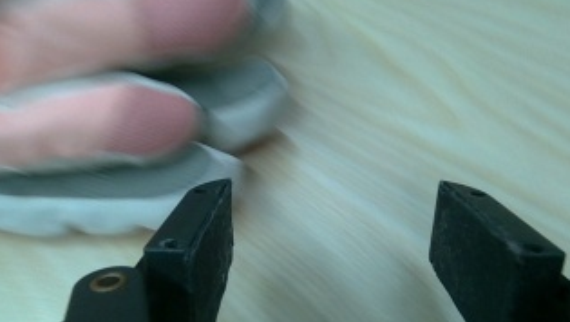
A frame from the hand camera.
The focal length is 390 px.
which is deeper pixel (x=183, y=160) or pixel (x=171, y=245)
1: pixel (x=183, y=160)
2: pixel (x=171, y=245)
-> 1
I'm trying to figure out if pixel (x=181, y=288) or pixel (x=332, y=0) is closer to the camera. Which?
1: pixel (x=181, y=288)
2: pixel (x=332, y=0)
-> 1
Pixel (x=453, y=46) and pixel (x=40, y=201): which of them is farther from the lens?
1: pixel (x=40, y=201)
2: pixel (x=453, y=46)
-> 2
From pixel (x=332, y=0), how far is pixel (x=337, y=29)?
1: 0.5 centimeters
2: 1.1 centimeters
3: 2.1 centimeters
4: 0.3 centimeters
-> 3
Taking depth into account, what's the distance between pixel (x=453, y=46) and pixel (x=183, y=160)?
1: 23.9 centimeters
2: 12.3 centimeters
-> 2
